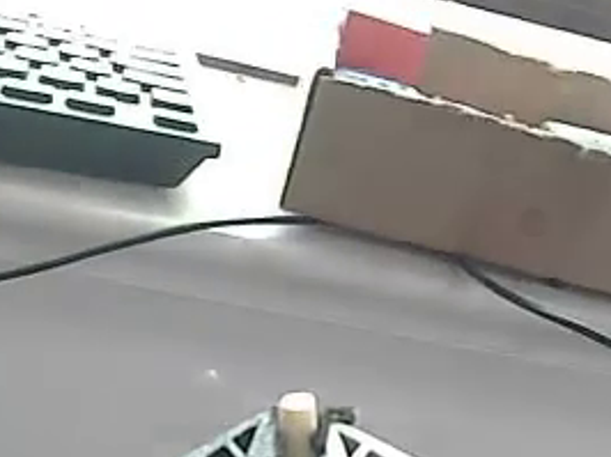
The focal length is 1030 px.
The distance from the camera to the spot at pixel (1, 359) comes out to 40 cm.
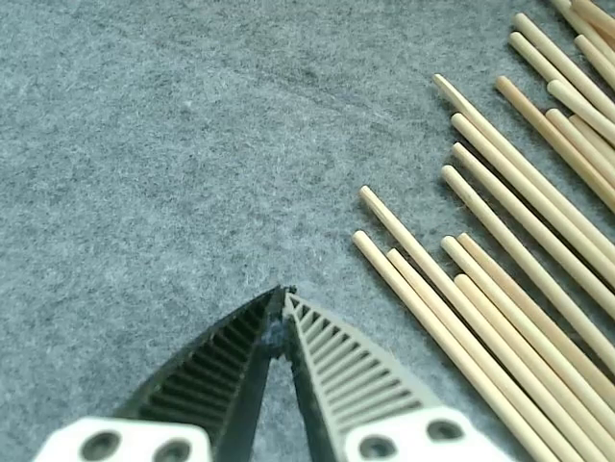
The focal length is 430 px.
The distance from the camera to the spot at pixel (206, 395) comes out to 9 cm.
